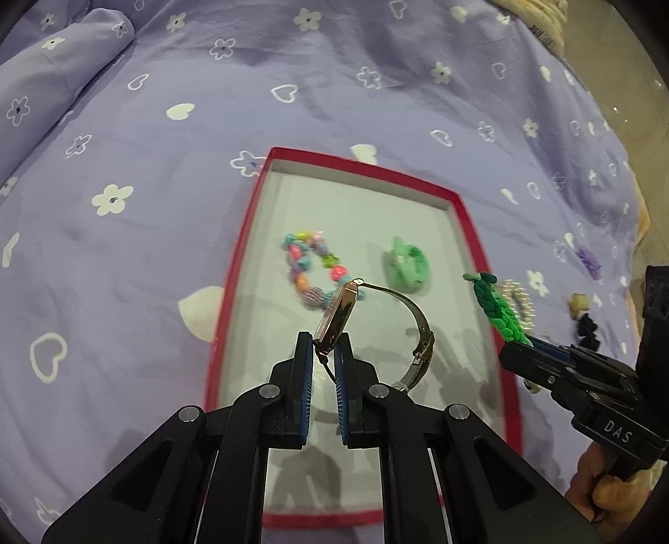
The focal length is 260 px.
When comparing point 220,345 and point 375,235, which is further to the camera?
point 375,235

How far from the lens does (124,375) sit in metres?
0.12

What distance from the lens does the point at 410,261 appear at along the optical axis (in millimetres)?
207

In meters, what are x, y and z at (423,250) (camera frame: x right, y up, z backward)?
(0.085, 0.020, -0.241)

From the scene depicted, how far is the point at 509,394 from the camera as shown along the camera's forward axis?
0.16 meters

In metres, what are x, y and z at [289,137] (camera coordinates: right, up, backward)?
(-0.051, 0.154, -0.271)

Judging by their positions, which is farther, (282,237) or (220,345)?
(282,237)

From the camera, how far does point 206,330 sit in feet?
0.49

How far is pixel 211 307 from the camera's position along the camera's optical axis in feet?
0.52

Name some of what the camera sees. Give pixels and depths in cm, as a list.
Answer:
- watch (341, 318): 11.5 cm
- red box (462, 207): 26.0 cm

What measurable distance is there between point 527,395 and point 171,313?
308 millimetres

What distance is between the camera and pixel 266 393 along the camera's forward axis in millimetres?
76

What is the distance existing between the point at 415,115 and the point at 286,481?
1.502ft

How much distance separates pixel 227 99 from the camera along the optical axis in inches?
10.59

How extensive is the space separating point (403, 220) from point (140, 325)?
9.66 inches

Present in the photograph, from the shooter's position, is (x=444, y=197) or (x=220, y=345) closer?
(x=220, y=345)

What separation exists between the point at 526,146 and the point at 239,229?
1.900ft

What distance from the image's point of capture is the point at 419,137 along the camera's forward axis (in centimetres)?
33.1
